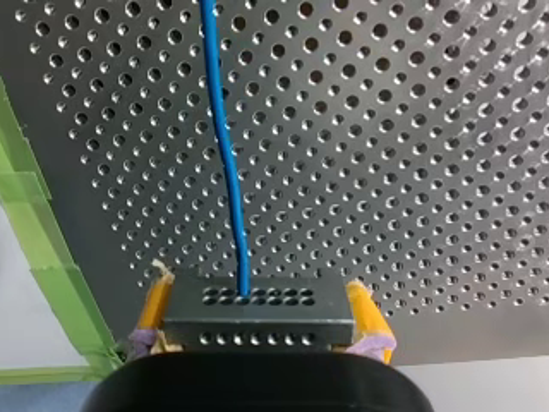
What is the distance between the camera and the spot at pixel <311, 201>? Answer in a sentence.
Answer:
The distance from the camera to the spot at pixel <311, 201> is 361 mm.
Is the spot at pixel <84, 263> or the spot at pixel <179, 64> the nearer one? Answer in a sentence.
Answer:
Comparing how far the spot at pixel <84, 263> and the spot at pixel <179, 64> are from the camera, the nearer is the spot at pixel <179, 64>.
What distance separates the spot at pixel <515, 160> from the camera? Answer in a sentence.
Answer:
Measured from the camera, the spot at pixel <515, 160> is 337 mm away.
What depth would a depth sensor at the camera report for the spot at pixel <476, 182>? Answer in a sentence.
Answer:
The distance from the camera to the spot at pixel <476, 182> comes out to 343 mm.
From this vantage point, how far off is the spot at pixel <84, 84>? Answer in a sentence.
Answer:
In camera coordinates, the spot at pixel <84, 84> has a depth of 325 mm.
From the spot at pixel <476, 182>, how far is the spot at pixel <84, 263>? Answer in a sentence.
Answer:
Going straight from the spot at pixel <476, 182> to the spot at pixel <84, 263> covers 296 mm.
